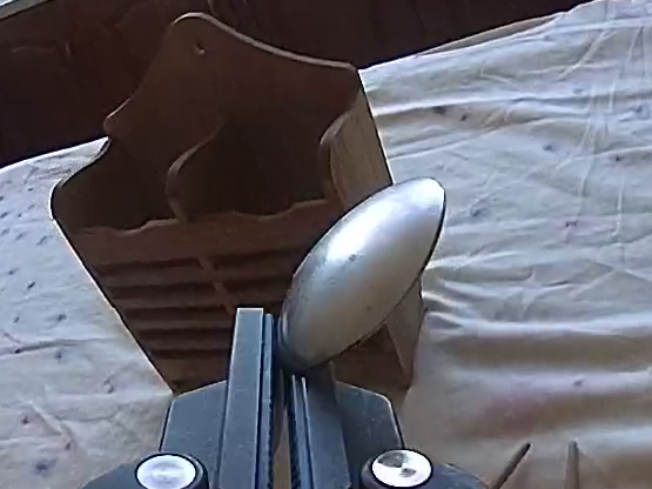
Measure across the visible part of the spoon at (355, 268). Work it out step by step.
Real size ≈ 1.6 cm
Edges: (321, 239), (396, 303)
Size in pixels = √((396 − 321)² + (303 − 239)²) = 99 px
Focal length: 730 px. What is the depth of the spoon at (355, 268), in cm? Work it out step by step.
Distance = focal length × real size ÷ size in pixels = 730 × 1.6 ÷ 99 = 11.8 cm
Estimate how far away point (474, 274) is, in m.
0.385
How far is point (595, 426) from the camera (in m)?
0.273
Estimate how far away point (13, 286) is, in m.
0.556
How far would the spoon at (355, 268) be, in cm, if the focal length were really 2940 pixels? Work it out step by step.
Distance = focal length × real size ÷ size in pixels = 2940 × 1.6 ÷ 99 = 47.5 cm
